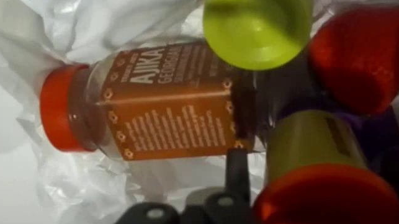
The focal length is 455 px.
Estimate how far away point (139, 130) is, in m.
0.21
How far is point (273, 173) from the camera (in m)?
0.16
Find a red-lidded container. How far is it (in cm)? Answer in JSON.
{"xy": [330, 220], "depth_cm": 14.4}
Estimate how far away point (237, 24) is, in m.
0.15
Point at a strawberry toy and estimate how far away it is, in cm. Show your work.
Pixel: (362, 59)
Edge pixels: (363, 7), (363, 114)
Apparent size = 114 - 7 = 107 px
Physical size ≈ 4.4 cm
Distance = focal length · physical size / apparent size = 455 · 4.4 / 107 = 18.7 cm
